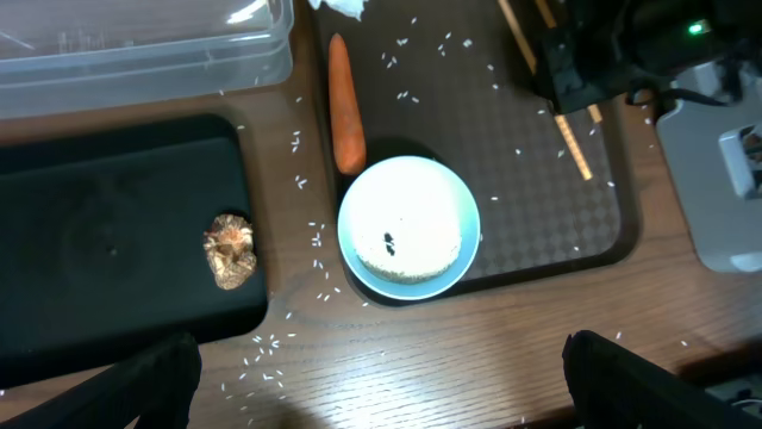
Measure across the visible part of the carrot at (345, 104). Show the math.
True span ≈ 13.5 cm
Endpoints: (339, 36), (352, 175)
Span in the image = sqrt((352 - 339)^2 + (175 - 36)^2) = 140 px
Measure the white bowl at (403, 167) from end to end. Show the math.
True span ≈ 12.0 cm
Endpoints: (358, 278), (459, 177)
Span in the image = sqrt((459 - 358)^2 + (278 - 177)^2) = 143 px
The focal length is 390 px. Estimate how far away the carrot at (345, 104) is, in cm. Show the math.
Distance = focal length * true span / span in the image = 390 * 13.5 / 140 = 37.6 cm
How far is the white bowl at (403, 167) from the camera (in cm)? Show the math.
Distance = focal length * true span / span in the image = 390 * 12.0 / 143 = 32.7 cm
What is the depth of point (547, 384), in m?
0.37
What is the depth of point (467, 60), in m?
0.39
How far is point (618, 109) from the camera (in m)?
0.40
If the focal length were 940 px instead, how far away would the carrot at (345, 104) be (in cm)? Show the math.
Distance = focal length * true span / span in the image = 940 * 13.5 / 140 = 90.6 cm
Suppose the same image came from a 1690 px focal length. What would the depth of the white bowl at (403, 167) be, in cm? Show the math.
Distance = focal length * true span / span in the image = 1690 * 12.0 / 143 = 141.8 cm
